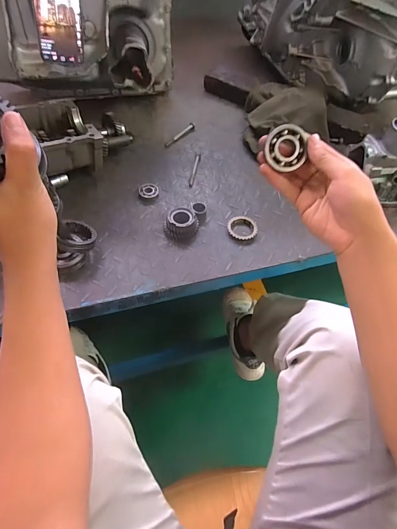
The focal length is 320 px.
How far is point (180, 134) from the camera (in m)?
0.75
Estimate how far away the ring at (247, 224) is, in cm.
59.6
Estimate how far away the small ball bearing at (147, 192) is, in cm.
63.0
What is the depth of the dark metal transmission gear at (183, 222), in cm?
57.7
